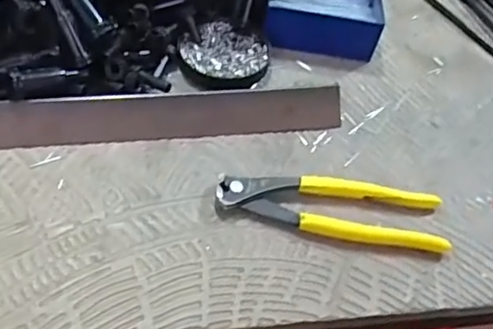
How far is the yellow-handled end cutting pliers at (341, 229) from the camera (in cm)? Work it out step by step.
Edge pixels: (215, 204), (450, 241)
Physical size parallel to the image plane ≈ 17.0 cm
Size in pixels = √((450 - 215)² + (241 - 204)²) = 238 px
Focal length ≈ 570 px
Distance = focal length × physical size / size in pixels = 570 × 17.0 / 238 = 40.7 cm
